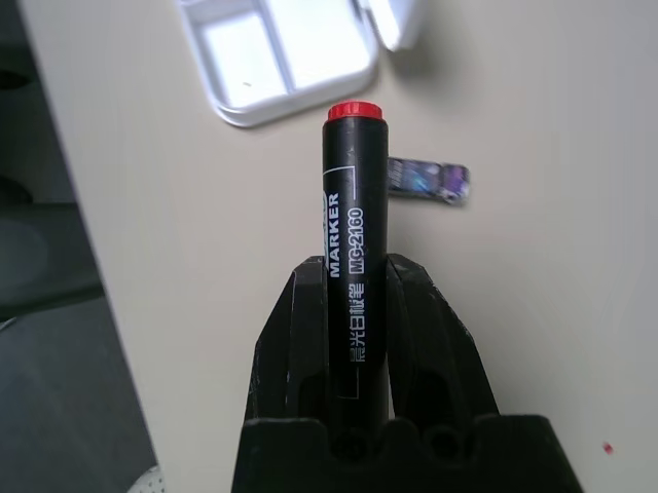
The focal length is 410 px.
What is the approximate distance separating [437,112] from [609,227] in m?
0.102

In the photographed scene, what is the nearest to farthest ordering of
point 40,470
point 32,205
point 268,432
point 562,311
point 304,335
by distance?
point 268,432, point 304,335, point 562,311, point 32,205, point 40,470

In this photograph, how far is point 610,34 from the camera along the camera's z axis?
0.207 meters

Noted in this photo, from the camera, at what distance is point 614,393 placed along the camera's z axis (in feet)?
0.625

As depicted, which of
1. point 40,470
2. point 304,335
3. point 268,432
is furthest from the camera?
point 40,470

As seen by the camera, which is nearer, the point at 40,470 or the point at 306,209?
the point at 306,209

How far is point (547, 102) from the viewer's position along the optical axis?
8.03 inches

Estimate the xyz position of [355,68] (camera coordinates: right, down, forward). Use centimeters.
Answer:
(1.6, -8.7, 19.9)

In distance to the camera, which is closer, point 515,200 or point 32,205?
point 515,200

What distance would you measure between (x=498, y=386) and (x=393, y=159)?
119 mm

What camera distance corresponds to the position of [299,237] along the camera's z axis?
198 mm

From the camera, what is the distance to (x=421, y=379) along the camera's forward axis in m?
0.080

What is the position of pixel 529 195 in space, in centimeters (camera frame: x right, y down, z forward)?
(10.3, -2.5, 20.0)

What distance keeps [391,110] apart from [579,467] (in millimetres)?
194

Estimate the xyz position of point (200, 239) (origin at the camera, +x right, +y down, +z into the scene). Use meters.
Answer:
(-0.059, -0.003, 0.198)

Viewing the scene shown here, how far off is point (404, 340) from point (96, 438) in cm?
99.9

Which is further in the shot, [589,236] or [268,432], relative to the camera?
[589,236]

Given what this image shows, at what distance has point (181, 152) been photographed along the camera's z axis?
0.660 feet

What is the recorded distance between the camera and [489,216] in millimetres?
199

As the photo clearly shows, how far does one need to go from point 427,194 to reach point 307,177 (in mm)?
59

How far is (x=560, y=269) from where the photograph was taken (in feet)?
0.643

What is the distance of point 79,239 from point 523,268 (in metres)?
0.353

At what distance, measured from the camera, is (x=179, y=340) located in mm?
193
